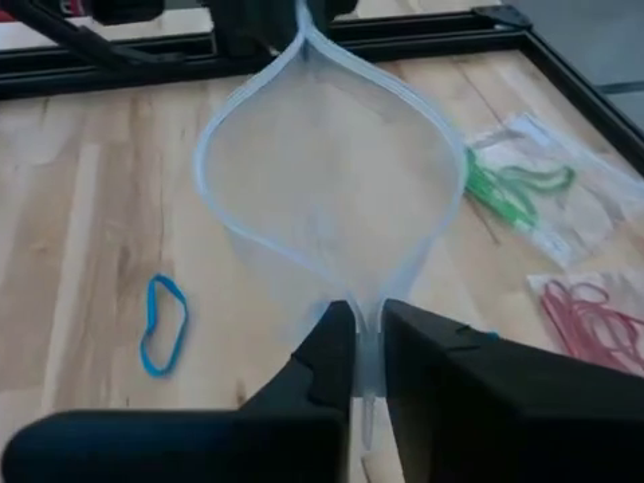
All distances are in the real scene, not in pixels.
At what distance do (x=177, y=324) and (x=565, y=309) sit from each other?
0.29 meters

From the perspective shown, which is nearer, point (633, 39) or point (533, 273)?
point (533, 273)

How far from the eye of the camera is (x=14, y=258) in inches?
13.54

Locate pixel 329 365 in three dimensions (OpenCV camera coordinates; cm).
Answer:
(0.1, 2.0, 6.9)

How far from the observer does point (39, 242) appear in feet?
1.16

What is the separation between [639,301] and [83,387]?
1.352 feet

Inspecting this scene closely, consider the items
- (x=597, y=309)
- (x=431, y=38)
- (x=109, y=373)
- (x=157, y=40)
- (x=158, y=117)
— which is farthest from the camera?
(x=431, y=38)

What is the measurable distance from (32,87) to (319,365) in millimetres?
548

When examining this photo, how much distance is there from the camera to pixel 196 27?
563 millimetres

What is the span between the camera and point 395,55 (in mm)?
546

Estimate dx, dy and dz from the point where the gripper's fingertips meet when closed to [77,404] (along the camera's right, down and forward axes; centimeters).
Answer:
(-16.7, 8.6, 16.6)

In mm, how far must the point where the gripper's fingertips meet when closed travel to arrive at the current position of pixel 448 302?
242

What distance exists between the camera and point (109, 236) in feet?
1.19

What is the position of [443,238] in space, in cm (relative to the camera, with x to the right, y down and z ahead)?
(10.3, -0.3, 37.3)

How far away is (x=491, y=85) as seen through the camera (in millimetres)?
522

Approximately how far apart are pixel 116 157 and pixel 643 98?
7.067 ft

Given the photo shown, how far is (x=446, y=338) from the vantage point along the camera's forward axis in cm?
7.4

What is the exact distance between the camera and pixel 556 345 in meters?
0.31

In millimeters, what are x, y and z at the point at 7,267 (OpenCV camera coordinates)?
(-251, 21, 338)

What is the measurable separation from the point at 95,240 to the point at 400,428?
0.35m

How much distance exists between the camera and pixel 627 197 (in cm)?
40.9

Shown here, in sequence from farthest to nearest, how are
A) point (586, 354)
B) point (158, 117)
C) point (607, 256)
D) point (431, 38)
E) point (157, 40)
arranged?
1. point (431, 38)
2. point (157, 40)
3. point (158, 117)
4. point (607, 256)
5. point (586, 354)

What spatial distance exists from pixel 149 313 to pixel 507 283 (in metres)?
0.28

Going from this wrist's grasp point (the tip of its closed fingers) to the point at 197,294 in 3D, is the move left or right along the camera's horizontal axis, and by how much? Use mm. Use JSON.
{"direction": "left", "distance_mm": 103}

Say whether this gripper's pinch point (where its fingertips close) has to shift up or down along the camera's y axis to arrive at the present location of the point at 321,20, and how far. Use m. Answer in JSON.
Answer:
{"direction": "up", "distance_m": 0.102}

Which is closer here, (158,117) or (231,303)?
(231,303)
